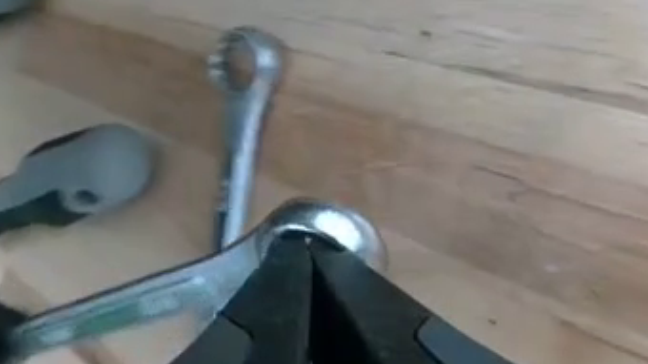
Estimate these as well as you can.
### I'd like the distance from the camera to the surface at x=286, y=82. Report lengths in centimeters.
18.5 cm

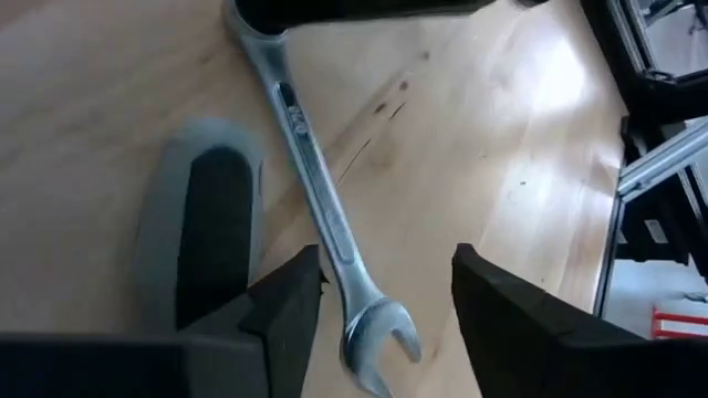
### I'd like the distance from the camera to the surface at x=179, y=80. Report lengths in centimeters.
10.7 cm

